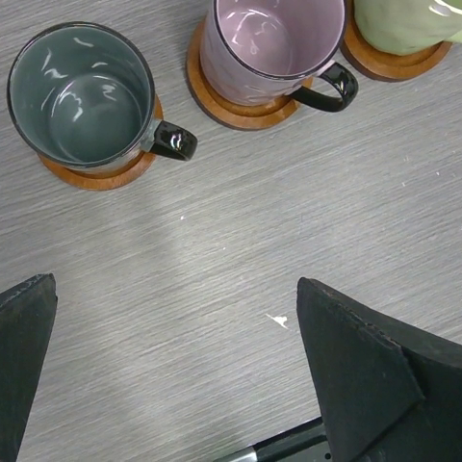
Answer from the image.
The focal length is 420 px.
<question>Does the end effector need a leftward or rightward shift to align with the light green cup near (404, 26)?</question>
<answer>From what I can see, right.</answer>
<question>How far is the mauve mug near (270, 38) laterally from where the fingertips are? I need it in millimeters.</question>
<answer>Estimate: 77 millimeters to the right.</answer>
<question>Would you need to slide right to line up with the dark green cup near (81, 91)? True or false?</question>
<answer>False</answer>
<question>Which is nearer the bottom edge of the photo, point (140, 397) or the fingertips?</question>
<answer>Point (140, 397) is nearer the bottom of the photo than the fingertips.</answer>
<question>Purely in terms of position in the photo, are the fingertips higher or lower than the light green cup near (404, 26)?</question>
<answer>In the photo, the fingertips appear lower than the light green cup near (404, 26).</answer>
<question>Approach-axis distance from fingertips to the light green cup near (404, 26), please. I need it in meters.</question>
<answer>Around 0.232 meters to go.</answer>
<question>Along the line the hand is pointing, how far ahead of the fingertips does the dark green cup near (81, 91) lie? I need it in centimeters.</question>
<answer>Looks like 21.7 centimeters.</answer>
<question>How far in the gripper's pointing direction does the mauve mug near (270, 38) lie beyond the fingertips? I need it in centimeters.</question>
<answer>26.5 centimeters along the approach axis.</answer>
